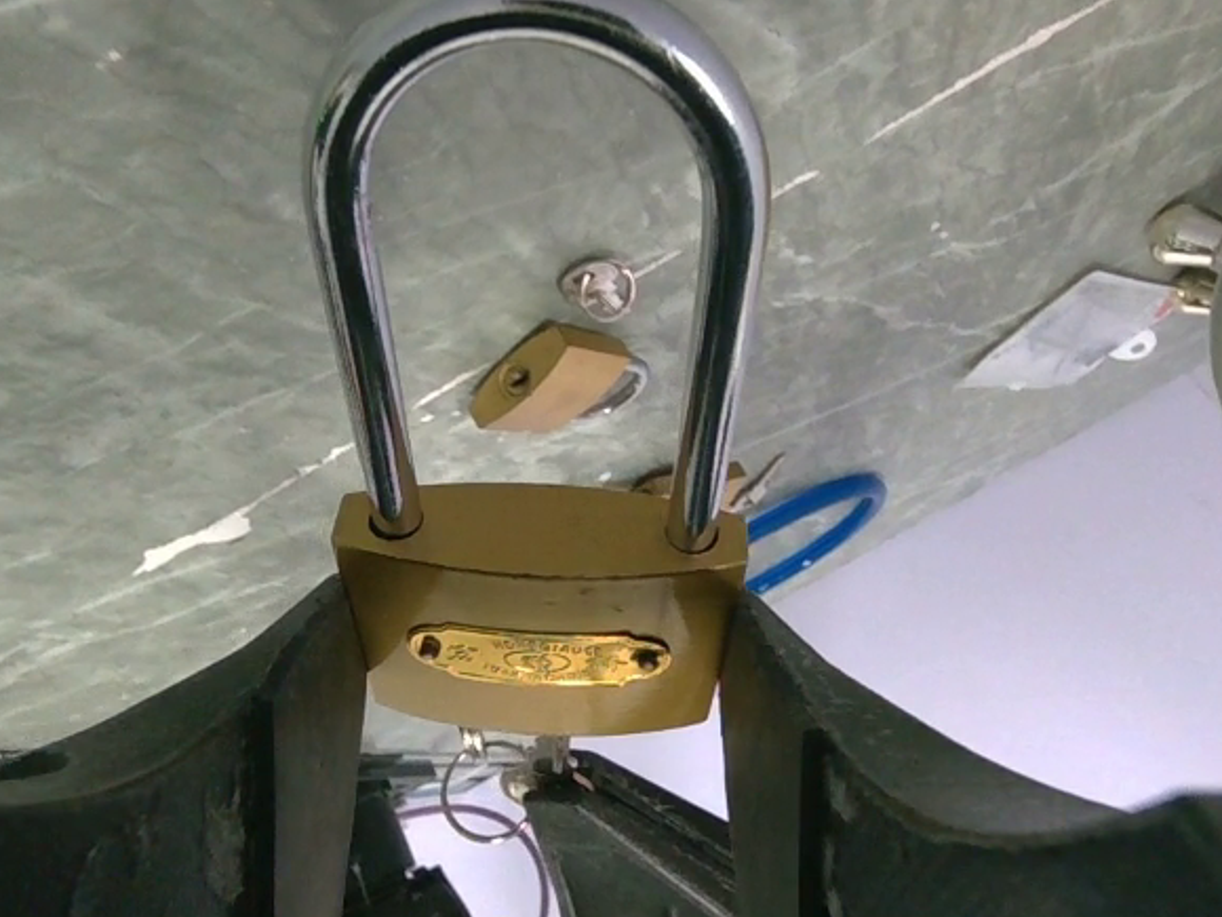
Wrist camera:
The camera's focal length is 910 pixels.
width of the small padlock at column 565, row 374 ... 40 millimetres
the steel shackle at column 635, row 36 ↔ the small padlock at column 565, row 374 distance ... 164 millimetres
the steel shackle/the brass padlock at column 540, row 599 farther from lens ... The brass padlock
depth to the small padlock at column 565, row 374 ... 240 millimetres
